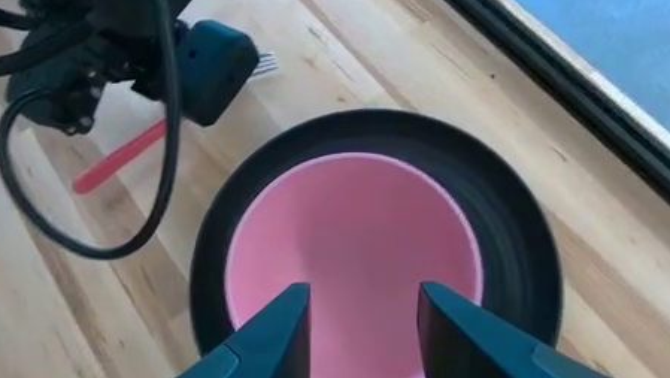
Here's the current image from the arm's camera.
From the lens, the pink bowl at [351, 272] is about thirty-five centimetres away.
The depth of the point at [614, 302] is thirty-four centimetres.
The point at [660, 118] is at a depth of one hundred thirty-two centimetres.
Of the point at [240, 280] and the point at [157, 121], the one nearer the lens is the point at [240, 280].
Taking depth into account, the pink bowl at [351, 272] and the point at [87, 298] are twenty-one centimetres apart.
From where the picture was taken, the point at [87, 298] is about thirty-eight centimetres away.
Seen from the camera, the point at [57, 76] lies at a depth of thirty centimetres.
